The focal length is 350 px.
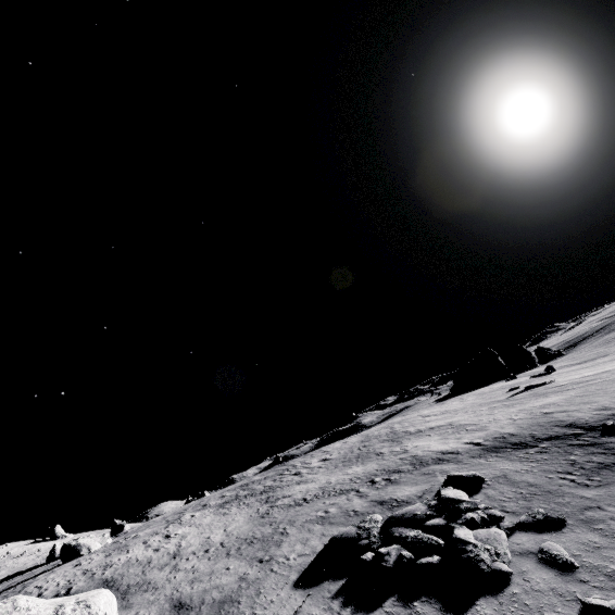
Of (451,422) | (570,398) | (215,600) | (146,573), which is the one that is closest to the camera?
(215,600)

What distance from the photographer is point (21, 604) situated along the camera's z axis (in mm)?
5955

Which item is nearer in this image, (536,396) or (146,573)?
(146,573)

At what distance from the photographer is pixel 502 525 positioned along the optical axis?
377 inches

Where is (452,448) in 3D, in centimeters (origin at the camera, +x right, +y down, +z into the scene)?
(763, 759, 1843)

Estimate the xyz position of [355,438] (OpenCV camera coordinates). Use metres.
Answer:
(4.95, 13.97, 36.03)

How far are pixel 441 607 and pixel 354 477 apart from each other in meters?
12.1

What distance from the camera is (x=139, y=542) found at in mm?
18751

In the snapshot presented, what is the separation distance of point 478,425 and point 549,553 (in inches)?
575

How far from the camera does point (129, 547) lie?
60.7 feet

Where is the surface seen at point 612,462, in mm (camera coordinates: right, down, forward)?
(10277, 5336, 11993)

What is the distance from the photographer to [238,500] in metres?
23.1

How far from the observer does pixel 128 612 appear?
34.0 feet

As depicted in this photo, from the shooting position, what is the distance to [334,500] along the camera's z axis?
15714 mm

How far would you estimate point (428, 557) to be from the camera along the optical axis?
8710mm

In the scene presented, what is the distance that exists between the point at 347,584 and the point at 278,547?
4.01m

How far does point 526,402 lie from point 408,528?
1842 centimetres

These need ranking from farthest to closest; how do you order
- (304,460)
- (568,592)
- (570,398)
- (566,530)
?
1. (304,460)
2. (570,398)
3. (566,530)
4. (568,592)

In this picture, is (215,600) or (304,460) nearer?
(215,600)

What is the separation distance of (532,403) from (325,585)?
65.2ft

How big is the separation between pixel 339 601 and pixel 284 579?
6.99 ft

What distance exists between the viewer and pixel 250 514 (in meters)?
18.5

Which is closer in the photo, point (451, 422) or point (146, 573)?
point (146, 573)
